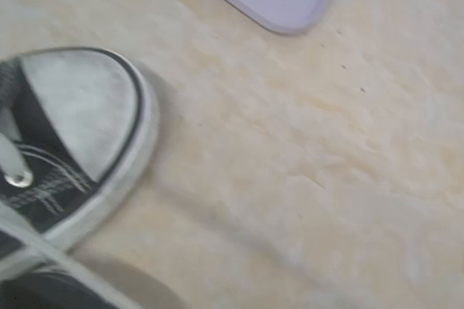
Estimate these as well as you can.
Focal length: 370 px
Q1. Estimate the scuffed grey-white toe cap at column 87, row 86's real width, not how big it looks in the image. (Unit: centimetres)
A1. Around 4.8 centimetres across.

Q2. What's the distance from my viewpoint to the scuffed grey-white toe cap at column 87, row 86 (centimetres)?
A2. I'd estimate 18.3 centimetres.

